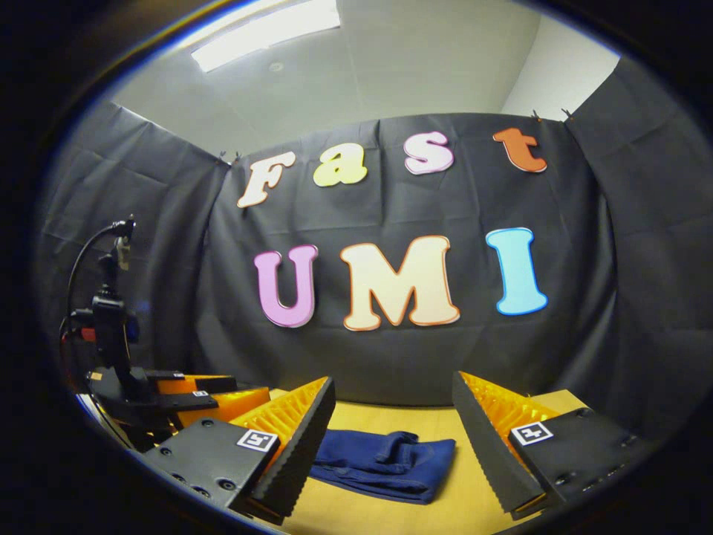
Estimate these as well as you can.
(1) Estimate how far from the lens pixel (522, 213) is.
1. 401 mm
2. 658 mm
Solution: 2. 658 mm
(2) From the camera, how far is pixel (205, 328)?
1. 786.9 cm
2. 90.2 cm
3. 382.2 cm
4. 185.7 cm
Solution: 2. 90.2 cm
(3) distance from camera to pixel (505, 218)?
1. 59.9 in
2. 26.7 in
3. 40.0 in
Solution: 2. 26.7 in
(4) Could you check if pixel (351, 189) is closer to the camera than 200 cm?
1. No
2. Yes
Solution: 2. Yes
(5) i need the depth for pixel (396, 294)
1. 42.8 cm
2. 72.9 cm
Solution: 2. 72.9 cm
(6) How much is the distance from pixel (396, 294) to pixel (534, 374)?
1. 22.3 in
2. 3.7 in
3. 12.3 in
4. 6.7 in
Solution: 1. 22.3 in
